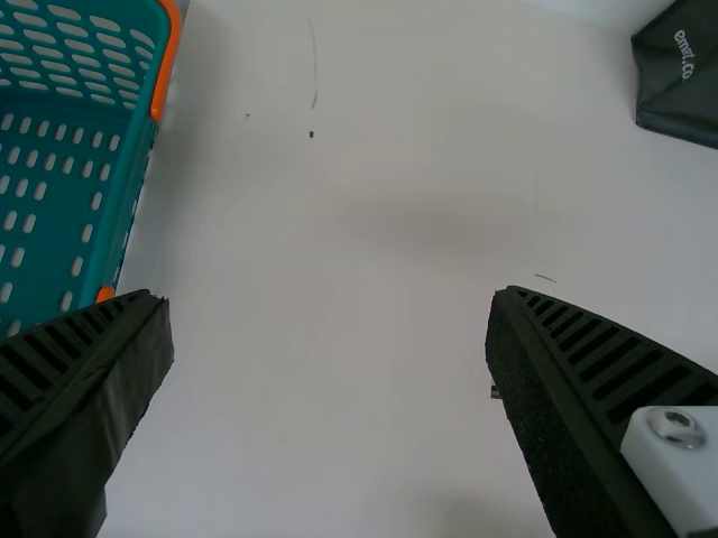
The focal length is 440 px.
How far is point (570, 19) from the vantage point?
498 millimetres

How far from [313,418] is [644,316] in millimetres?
336

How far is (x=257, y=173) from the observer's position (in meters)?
0.38

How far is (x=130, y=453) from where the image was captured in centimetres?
30.9

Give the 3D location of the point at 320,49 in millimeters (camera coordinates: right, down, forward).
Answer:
(-37, -205, 420)

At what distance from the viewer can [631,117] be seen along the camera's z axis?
0.48m

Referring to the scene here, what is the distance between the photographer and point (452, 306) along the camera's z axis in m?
0.39

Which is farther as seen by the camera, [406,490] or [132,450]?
[406,490]

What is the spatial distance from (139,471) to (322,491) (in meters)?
0.13

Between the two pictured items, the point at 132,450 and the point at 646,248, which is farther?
the point at 646,248

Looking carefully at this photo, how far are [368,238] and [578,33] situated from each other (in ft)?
1.18

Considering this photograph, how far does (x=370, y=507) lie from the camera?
33.5 cm

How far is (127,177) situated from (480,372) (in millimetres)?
315

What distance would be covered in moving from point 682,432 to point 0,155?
51.2 cm

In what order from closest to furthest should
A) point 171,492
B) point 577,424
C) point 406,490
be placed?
point 577,424, point 171,492, point 406,490

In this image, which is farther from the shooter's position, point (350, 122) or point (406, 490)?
point (350, 122)

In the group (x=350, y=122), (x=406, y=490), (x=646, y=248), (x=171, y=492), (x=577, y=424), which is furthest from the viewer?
(x=646, y=248)

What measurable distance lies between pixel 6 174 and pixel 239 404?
0.981 feet

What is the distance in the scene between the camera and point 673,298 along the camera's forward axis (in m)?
0.44

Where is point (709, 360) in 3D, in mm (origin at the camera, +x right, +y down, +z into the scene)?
(350, 98, 433)

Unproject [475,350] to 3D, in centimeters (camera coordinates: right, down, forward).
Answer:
(10.1, 7.7, 38.2)

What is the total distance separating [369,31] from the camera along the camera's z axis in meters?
0.44

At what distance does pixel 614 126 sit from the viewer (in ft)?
1.56
